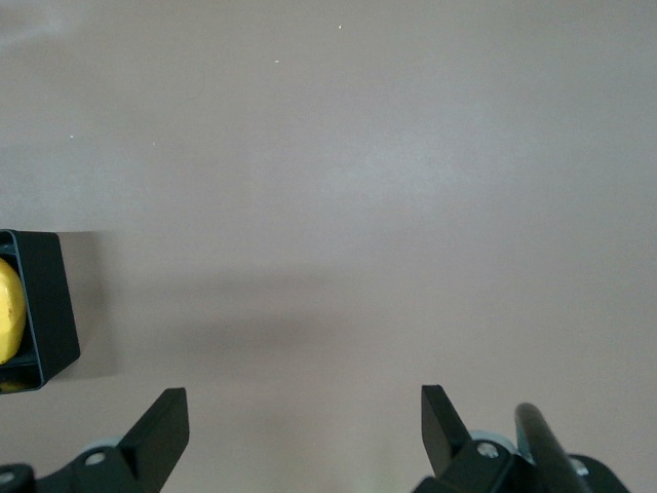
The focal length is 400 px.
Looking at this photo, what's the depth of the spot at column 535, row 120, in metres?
Around 0.630 m.

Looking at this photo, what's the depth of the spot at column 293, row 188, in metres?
Around 0.653 m.

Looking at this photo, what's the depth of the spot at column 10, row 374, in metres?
Around 0.648 m.

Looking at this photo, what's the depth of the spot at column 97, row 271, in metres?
Around 0.678 m.

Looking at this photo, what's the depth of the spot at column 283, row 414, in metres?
Around 0.693 m.

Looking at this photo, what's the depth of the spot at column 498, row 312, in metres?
Around 0.663 m.

